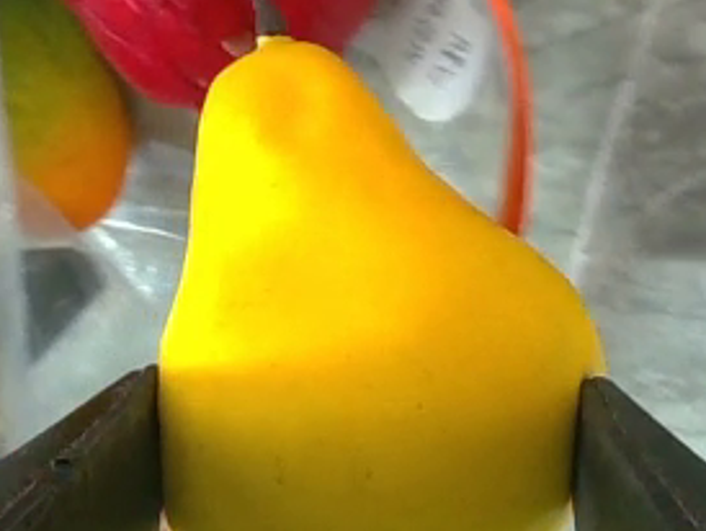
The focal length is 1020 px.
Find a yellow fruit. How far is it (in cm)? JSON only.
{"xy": [374, 357], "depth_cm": 12.9}
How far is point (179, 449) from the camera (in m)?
0.133
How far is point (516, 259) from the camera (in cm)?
14.5
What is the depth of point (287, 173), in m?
0.145
